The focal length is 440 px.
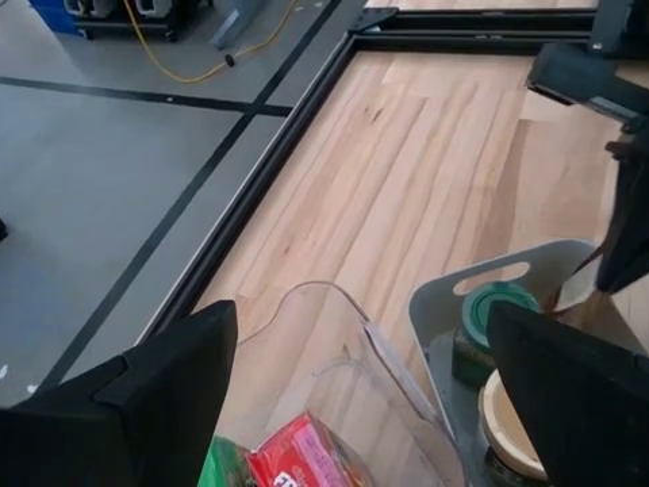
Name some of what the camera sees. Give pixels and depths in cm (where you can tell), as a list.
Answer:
- clear tray (322, 353)
- red carton (300, 453): 22.2 cm

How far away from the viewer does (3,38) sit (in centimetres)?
347.3

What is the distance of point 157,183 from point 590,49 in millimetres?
1814

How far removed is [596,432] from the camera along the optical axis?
0.070 meters

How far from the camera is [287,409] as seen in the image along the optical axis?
36.7 centimetres

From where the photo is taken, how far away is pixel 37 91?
9.222 feet

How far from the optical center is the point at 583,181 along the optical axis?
42.1 centimetres

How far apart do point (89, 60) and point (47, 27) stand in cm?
91.9

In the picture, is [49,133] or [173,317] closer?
[173,317]

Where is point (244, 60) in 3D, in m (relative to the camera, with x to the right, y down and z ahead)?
(-0.445, -1.011, 2.416)

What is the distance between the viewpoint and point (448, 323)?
0.352 m

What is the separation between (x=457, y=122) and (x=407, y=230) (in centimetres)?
16.3

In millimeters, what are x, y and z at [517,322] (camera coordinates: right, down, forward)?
(41, 17, 92)

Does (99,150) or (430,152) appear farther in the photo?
(99,150)

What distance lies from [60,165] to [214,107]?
0.857 metres

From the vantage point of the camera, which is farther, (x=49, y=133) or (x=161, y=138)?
(x=49, y=133)

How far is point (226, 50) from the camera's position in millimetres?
2523

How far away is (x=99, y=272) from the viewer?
1726 millimetres
